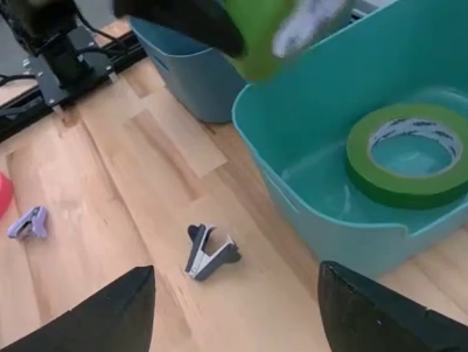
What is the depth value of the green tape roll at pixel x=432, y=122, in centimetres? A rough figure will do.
38 cm.

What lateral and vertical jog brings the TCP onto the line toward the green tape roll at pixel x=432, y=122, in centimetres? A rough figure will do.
22 cm right, 1 cm up.

